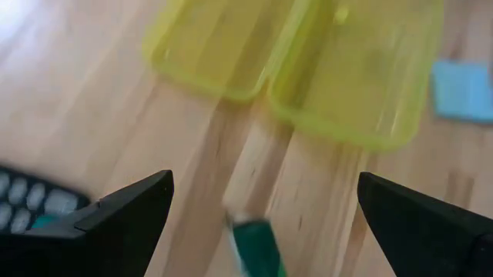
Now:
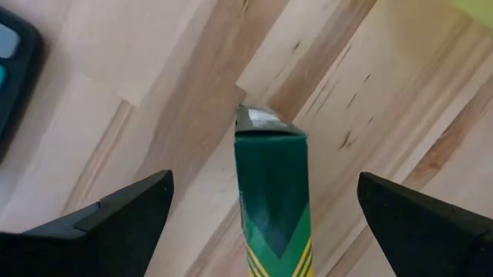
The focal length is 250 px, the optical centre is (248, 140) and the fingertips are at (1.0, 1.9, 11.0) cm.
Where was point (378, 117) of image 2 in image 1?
[316, 203]
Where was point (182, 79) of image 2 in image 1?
[186, 204]
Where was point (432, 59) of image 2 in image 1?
[331, 166]
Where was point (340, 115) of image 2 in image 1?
[292, 206]
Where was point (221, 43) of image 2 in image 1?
[207, 180]
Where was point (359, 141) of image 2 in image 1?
[309, 221]
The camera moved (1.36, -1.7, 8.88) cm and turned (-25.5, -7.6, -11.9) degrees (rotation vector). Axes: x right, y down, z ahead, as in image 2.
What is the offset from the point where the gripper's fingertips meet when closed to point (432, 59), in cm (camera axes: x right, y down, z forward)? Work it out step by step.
In image 1: (331, 166)
Lens distortion: small
With the camera's turn undone = (331, 166) rotated by (25.5, 7.6, 11.9) degrees = (379, 73)
Disparity in x = 379 - 432 = -53 px
Pixels from centre = 379 - 248 = 131 px
Depth = (focal length * move right - pixels from centre * move ahead) / disparity = (250 * 1.36 - 131 * 8.88) / (-53) = (340 - 1163.28) / (-53) = -823.28 / (-53) = 15.5 cm
Right of the camera: about 11.6 cm
Down from the camera: about -5.1 cm
From the fingertips = (right, down, depth) - fingertips = (11.6, -5.1, 15.5) - (1.0, 1.9, 11.0) = (10.6, -7.0, 4.5) cm
If I closed now, would that point be between the fingertips? no
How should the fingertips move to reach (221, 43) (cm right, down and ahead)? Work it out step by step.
In image 1: (207, 180)
Lens distortion: small
With the camera's turn undone = (207, 180) rotated by (25.5, 7.6, 11.9) degrees = (244, 61)
Disparity in x = 244 - 221 = 23 px
Pixels from centre = 244 - 248 = -4 px
Depth = (focal length * move right - pixels from centre * move ahead) / disparity = (250 * 1.36 - (-4) * 8.88) / 23 = (340 - (-35.52)) / 23 = 375.52 / 23 = 16.3 cm
Right of the camera = (x - centre x) * depth / focal length = (221 - 248) * 16.3 / 250 = -1.8 cm
Down from the camera = (y - centre y) * depth / focal length = (43 - 140) * 16.3 / 250 = -6.3 cm
From the fingertips = (right, down, depth) - fingertips = (-1.8, -6.3, 16.3) - (1.0, 1.9, 11.0) = (-2.8, -8.2, 5.3) cm
If I closed now, would that point be between the fingertips? no
